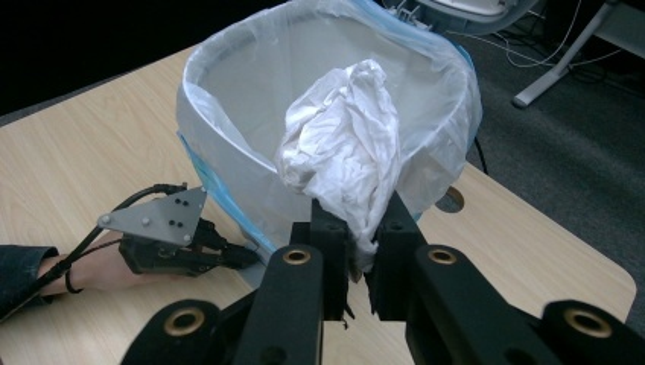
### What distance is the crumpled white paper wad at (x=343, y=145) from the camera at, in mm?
That's 94 millimeters.

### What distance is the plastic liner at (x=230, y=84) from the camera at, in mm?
That's 300 millimeters.

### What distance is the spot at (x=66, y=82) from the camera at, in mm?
That's 1148 millimeters.

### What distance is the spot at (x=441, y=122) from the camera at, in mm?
That's 228 millimeters.

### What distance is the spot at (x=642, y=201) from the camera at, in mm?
That's 1247 millimeters.

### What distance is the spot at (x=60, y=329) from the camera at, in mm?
That's 354 millimeters.

